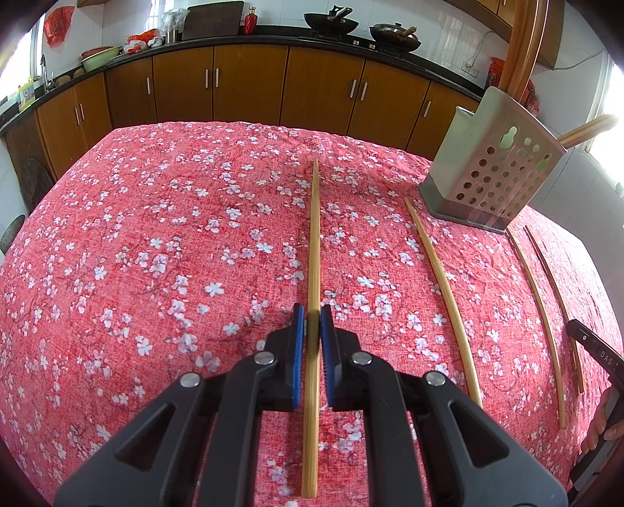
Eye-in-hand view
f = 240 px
<question>For this image, determine the depth of the surface at x=411, y=295. In inches, please.</question>
<answer>It's about 6.0 inches away.</answer>
<question>Where along the depth axis is the tabletop at x=136, y=254, counting from the camera (inches)?</question>
<answer>Approximately 5.3 inches.</answer>
<question>What's the distance from my viewpoint to the bamboo chopstick at x=314, y=242 (inches)?</question>
<answer>Roughly 6.5 inches.</answer>
<question>Which is nearest the camera out of the perforated grey utensil holder at x=495, y=171 and the surface at x=483, y=101?</question>
<answer>The surface at x=483, y=101 is nearer.</answer>
